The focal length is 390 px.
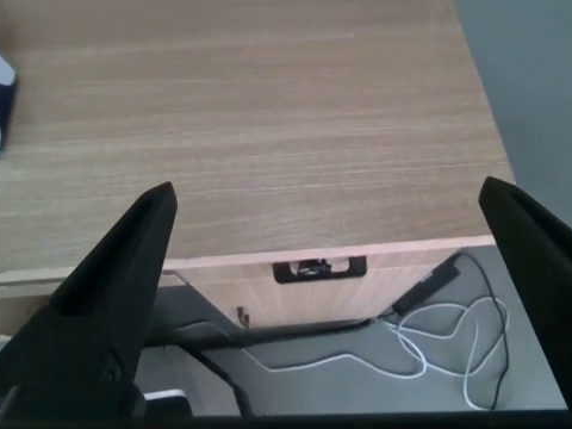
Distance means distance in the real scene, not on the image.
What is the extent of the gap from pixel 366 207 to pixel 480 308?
85.3 cm

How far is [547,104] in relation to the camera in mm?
1329

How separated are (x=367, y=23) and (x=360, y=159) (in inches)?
7.95

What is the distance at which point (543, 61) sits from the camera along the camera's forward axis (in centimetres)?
141.7

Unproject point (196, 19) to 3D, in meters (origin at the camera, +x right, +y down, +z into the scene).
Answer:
(-0.110, -0.240, 0.481)

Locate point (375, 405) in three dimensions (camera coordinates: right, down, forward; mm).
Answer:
(219, 465, 943)

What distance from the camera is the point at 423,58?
1.485 feet

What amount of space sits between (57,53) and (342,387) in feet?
2.92

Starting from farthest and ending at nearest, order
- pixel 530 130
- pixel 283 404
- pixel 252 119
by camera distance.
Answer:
pixel 530 130 → pixel 283 404 → pixel 252 119

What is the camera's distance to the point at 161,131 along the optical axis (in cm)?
40.5

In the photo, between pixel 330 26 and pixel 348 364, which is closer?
pixel 330 26

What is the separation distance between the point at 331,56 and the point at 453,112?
0.15 meters

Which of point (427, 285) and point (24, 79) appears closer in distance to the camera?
point (24, 79)

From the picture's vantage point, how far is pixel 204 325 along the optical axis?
99.5cm

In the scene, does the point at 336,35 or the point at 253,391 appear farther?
the point at 253,391

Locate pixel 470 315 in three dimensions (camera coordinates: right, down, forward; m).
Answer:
(0.494, 0.270, 1.034)

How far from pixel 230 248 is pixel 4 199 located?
220mm

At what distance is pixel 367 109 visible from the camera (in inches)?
16.50

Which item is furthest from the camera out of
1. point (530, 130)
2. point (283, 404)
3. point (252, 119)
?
point (530, 130)

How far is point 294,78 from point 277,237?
0.640 feet

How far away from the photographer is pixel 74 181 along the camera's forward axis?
379 mm

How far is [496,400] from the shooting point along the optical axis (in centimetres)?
94.1

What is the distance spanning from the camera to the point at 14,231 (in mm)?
355
